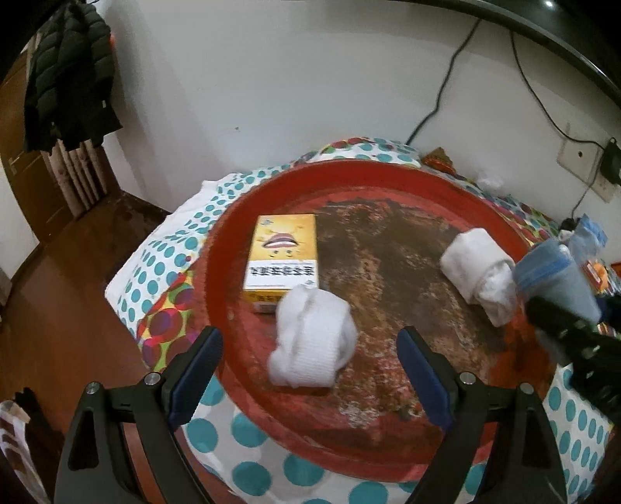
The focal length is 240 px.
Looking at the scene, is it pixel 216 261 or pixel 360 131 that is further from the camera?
pixel 360 131

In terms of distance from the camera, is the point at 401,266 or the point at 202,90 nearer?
the point at 401,266

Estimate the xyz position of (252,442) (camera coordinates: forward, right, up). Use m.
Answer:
(0.113, -0.035, -0.111)

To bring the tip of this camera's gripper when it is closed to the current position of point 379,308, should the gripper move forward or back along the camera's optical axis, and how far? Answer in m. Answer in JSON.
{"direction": "forward", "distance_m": 0.050}

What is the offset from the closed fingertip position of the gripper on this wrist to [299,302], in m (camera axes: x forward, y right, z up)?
(0.002, -0.005, 0.012)

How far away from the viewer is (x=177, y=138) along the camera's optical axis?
71.8cm

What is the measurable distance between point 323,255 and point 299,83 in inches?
16.26

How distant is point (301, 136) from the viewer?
1.623ft

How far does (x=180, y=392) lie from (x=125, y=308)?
1.288 ft

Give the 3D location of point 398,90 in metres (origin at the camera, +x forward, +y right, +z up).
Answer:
(0.323, 0.157, 0.307)

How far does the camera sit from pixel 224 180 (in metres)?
0.63

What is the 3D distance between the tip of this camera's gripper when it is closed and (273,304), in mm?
44

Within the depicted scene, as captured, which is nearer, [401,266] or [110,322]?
[401,266]

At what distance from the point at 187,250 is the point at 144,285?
0.331 ft

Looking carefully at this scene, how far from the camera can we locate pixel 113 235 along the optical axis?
108.6 cm

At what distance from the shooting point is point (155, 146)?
83.3cm

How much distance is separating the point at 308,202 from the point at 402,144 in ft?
0.82

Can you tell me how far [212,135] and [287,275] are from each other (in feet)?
2.23

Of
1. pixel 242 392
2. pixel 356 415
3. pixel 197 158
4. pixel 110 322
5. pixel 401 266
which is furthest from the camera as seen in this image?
pixel 110 322

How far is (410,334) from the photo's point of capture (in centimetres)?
9.8

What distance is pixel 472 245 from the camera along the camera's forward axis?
168mm

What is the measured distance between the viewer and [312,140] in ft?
1.61

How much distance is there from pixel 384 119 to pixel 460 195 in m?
0.23

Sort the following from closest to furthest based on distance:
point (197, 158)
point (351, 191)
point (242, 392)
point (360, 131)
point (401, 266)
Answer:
1. point (242, 392)
2. point (401, 266)
3. point (351, 191)
4. point (360, 131)
5. point (197, 158)

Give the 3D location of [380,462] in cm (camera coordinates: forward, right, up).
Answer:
(7.9, 3.3, -9.4)

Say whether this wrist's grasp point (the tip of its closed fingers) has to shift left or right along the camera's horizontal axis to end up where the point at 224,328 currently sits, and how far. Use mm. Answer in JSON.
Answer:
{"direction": "left", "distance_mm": 61}

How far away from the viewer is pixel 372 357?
0.503 ft
